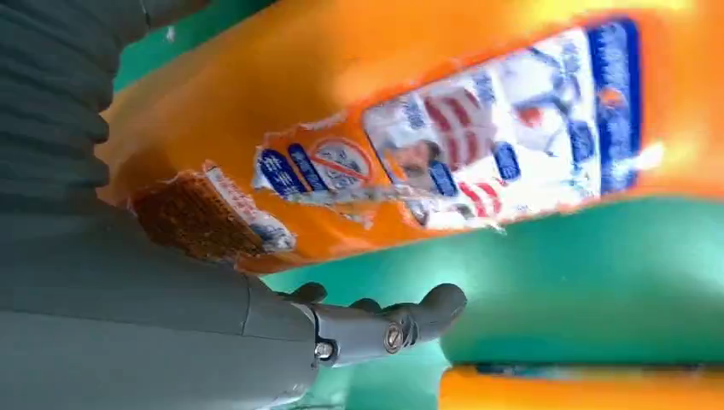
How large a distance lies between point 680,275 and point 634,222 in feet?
0.14

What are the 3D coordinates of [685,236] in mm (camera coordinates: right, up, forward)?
(122, -11, 138)

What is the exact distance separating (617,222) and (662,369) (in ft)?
0.47

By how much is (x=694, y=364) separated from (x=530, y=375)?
3.49 inches

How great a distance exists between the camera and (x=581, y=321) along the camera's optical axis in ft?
0.66

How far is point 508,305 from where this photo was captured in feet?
0.67

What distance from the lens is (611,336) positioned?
20.6 cm

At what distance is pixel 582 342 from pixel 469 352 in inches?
3.02

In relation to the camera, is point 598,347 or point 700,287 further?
point 598,347

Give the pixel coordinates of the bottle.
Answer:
(428,112)

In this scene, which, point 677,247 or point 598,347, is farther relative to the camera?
point 598,347

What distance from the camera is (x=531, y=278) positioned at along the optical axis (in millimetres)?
181

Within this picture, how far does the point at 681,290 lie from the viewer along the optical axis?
0.16 meters

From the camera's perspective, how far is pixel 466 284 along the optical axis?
197mm

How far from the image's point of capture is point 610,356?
0.23 meters

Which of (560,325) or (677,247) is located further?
(560,325)

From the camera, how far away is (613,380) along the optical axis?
0.22 m

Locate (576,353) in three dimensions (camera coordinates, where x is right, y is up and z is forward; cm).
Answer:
(13.6, -9.2, 23.2)
